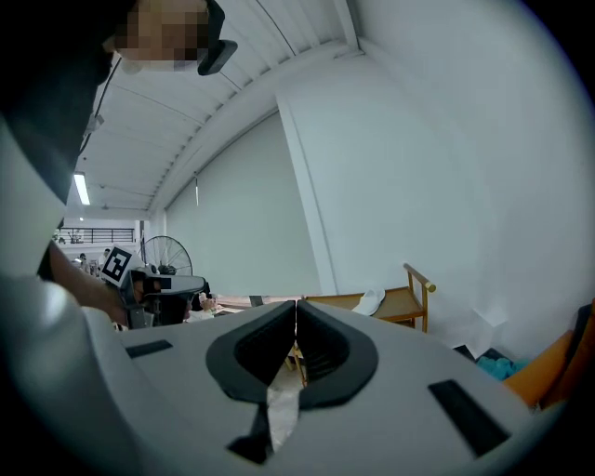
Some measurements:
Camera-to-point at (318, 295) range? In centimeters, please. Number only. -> 105.9
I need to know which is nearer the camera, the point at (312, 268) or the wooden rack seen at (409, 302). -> wooden rack seen at (409, 302)
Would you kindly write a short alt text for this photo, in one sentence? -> A fisheye view past dark gripper jaws shows a white-walled room with a wooden piece of furniture and a person at the left.
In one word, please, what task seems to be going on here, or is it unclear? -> Unclear
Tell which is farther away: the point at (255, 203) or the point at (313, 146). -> point at (255, 203)
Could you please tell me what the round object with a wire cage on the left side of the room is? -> An electric fan
